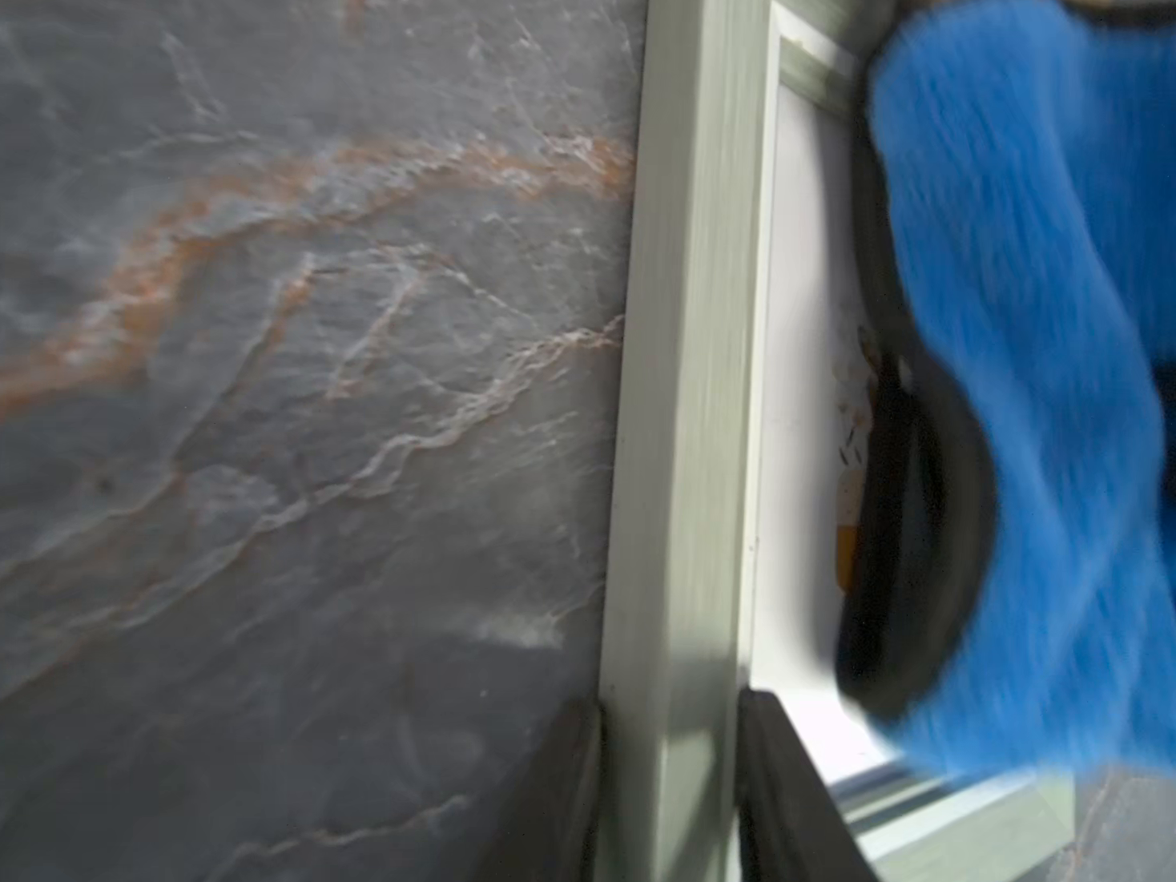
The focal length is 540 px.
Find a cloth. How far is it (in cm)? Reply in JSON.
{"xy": [1126, 362], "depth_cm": 9.5}
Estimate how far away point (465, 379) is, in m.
0.082
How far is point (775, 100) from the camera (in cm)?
10.0
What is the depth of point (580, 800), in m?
0.071
